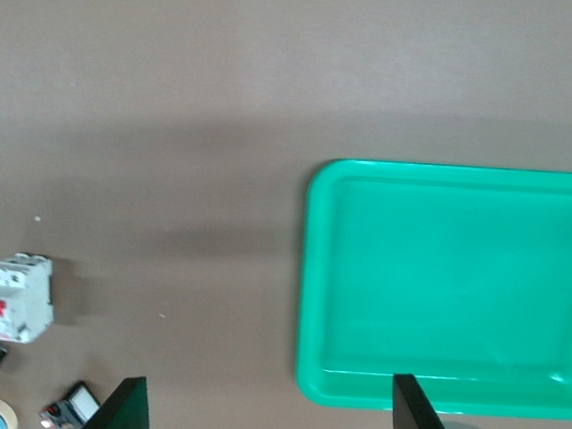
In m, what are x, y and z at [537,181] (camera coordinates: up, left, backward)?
(0.030, -0.229, -0.371)

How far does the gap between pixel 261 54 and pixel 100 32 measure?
14.3 centimetres

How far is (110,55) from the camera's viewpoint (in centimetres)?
37.9

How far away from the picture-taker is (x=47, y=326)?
1.486 feet

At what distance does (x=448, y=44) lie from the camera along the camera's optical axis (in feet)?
1.19

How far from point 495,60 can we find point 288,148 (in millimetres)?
199

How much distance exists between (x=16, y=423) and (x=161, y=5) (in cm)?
49.1

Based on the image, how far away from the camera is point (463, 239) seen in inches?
16.04

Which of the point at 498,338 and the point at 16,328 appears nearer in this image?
the point at 16,328

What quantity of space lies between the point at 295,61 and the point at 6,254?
351 millimetres

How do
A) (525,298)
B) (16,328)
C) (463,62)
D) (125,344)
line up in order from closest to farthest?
1. (463,62)
2. (16,328)
3. (525,298)
4. (125,344)

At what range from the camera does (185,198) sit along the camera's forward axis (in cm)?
40.9

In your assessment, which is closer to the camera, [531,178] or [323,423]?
[531,178]

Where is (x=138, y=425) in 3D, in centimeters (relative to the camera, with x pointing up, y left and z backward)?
(-7.2, 5.0, -13.9)

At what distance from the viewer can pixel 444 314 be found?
16.90 inches

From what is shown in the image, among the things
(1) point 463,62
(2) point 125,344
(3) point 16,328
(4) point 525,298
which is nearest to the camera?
(1) point 463,62

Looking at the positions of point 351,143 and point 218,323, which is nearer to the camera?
point 351,143

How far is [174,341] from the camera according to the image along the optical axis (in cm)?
45.0

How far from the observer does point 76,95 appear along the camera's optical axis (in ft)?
1.28

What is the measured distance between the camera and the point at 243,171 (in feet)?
1.31

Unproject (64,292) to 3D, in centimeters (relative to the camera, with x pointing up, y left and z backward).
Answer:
(-8.3, 23.4, -44.1)

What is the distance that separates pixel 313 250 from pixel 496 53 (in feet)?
0.79

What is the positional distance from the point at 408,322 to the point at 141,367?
29.9cm
